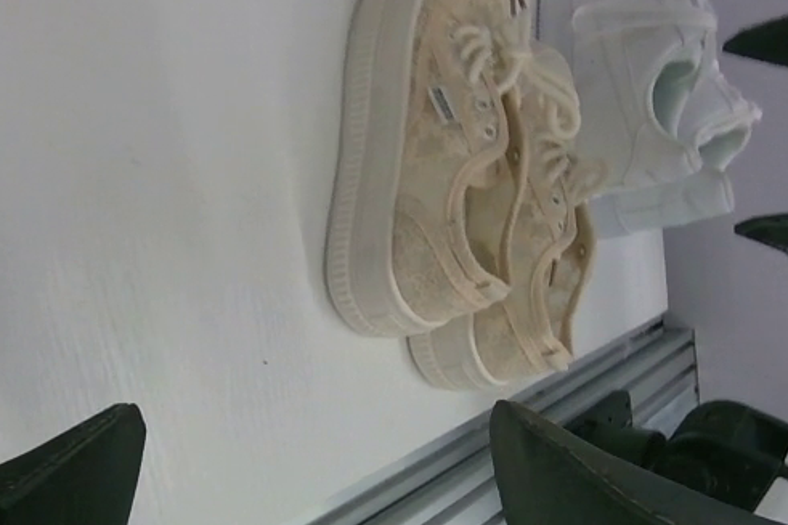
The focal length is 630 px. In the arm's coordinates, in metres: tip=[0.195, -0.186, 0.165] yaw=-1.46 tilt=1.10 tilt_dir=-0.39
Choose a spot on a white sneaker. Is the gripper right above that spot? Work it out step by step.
White sneaker: at (639, 47)
Where the gripper would land: (73, 392)
Gap right in the picture ≈ 0.375 m
Gap up in the picture ≈ 0.237 m
Picture right, in the arm's axes = (cos(yaw), sin(yaw)) = (cos(-1.46), sin(-1.46)) = (0.111, -0.994)
Picture up, in the arm's axes = (-sin(yaw), cos(yaw)) = (0.994, 0.111)
Move = gap right * picture right + gap up * picture up = 0.375 * (0.111, -0.994) + 0.237 * (0.994, 0.111) = (0.277, -0.346) m
Goal = tip + move = (0.195, -0.186) + (0.277, -0.346) = (0.472, -0.532) m
Distance to move = sqrt(0.277^2 + (-0.346)^2) = 0.443 m
Lined up (within 0.02 m)? 0.443 >= 0.02, so no
